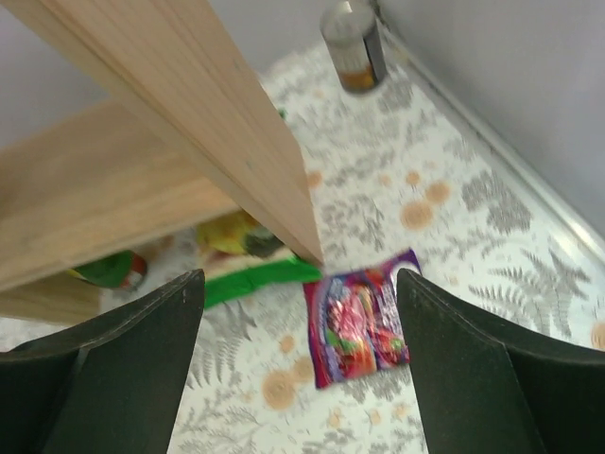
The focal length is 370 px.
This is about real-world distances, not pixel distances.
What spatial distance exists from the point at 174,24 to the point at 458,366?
0.260 meters

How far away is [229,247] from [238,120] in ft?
0.606

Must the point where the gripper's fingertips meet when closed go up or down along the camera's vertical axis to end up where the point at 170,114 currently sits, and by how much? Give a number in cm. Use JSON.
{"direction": "up", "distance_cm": 9.0}

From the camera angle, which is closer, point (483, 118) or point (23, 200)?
point (23, 200)

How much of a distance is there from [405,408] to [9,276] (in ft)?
1.449

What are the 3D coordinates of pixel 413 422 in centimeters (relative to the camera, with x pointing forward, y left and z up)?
(39.7, -11.9, -20.6)

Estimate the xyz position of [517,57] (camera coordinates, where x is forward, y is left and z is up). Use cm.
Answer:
(38.7, -22.6, 18.3)

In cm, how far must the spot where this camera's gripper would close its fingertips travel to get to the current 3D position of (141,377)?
7.2

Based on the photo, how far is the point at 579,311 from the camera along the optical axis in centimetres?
38.1

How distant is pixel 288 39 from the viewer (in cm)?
64.8

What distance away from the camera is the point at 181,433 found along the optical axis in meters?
0.481

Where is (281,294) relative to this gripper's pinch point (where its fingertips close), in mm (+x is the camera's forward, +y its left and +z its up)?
(354, 28, -67)

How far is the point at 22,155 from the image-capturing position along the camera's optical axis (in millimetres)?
454

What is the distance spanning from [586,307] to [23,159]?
2.176 feet

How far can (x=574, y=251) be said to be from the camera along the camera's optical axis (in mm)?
403

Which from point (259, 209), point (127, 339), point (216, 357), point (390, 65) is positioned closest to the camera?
point (127, 339)

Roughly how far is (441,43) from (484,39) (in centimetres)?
10.6

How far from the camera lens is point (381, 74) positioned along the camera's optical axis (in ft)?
1.808

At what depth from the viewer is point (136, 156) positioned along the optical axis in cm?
37.8

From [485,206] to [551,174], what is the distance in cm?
8.3

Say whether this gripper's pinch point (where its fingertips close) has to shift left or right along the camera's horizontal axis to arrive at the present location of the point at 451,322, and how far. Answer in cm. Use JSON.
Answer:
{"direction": "right", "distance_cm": 3.9}

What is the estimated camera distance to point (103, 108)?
43.2cm

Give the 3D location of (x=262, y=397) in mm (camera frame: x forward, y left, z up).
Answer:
(462, 51, -208)

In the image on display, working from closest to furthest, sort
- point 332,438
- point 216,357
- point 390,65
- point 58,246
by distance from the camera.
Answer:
point 58,246, point 332,438, point 216,357, point 390,65

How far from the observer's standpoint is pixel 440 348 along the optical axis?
0.101 meters

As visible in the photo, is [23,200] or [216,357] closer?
[23,200]

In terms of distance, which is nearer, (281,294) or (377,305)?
(377,305)
